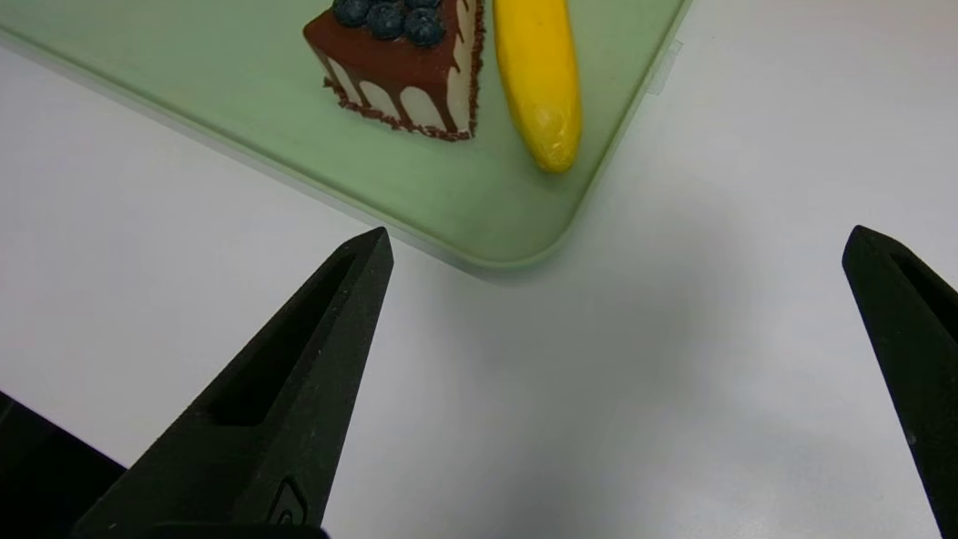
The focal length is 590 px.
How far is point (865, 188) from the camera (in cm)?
25.8
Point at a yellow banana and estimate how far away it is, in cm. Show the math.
Position in the image: (534, 34)
Endpoints: (497, 59), (574, 52)
Apparent span = sqrt((574 - 497)^2 + (59 - 52)^2) = 77 px
Physical span ≈ 3.2 cm
Distance from the camera = focal length * physical span / apparent span = 590 * 3.2 / 77 = 24.5 cm
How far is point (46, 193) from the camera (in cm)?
28.4
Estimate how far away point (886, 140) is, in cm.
26.2
